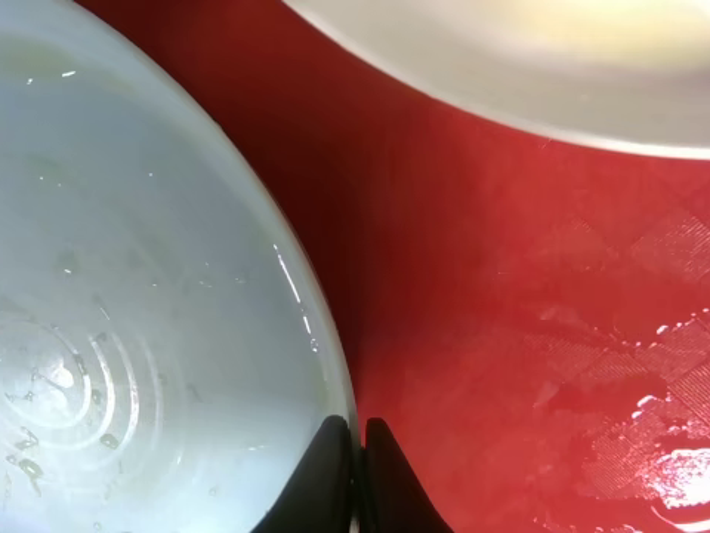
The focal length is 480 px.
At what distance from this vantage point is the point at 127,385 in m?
0.115

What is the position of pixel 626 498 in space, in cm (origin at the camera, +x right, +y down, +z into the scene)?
(5.7, 4.9, 10.0)

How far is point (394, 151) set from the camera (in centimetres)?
9.3

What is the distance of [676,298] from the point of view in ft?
0.288

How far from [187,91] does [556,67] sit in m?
0.072

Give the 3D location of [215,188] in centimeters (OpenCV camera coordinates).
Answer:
(-2.9, -1.6, 9.9)

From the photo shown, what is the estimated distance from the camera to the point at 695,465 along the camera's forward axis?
0.095 meters

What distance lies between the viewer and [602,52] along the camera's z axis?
76mm

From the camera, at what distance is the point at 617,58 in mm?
76

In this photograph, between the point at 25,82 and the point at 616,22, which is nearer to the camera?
the point at 616,22

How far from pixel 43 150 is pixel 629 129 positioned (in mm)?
112

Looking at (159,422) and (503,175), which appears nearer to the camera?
(503,175)

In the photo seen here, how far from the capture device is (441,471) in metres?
0.109

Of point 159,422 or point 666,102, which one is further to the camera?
point 159,422

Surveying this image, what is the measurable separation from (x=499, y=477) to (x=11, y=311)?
122 mm

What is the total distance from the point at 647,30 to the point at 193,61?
3.27 inches

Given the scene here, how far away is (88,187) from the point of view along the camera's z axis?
0.338 ft

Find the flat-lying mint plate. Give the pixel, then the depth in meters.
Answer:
[79, 296], 0.111 meters
